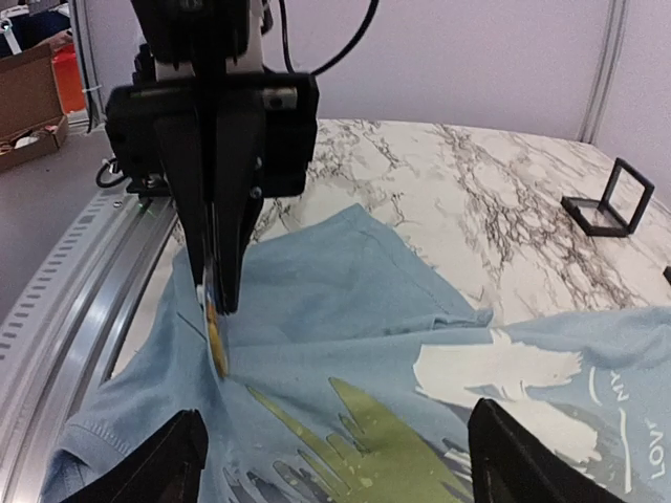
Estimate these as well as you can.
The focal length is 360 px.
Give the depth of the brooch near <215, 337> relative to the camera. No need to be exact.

11 cm.

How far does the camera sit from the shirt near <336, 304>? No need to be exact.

25 cm.

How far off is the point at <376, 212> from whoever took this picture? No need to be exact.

35 cm.

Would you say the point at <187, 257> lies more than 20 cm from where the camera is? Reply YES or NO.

YES.

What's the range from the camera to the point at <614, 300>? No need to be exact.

25 cm.

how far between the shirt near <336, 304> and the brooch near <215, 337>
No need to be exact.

14 cm.

